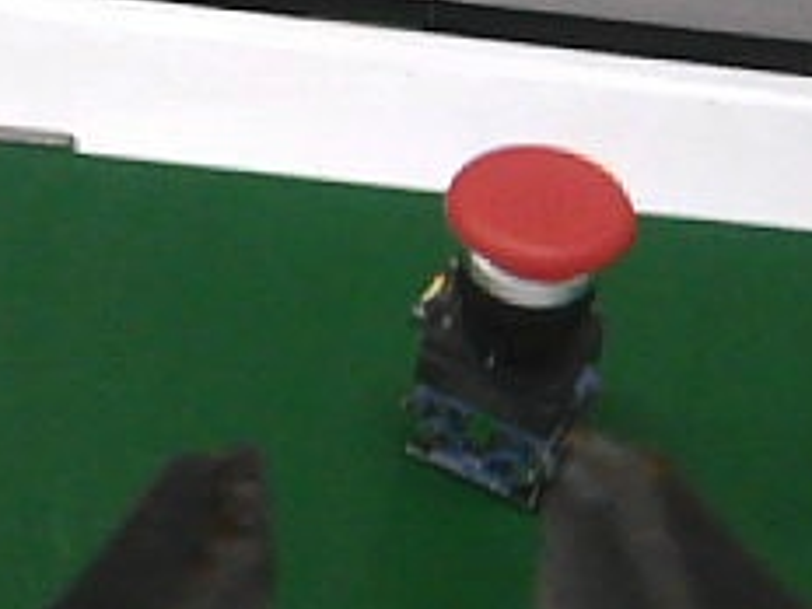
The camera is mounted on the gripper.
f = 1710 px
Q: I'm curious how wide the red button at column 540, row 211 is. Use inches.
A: Roughly 1.5 inches.
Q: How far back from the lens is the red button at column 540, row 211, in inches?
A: Roughly 13.5 inches.
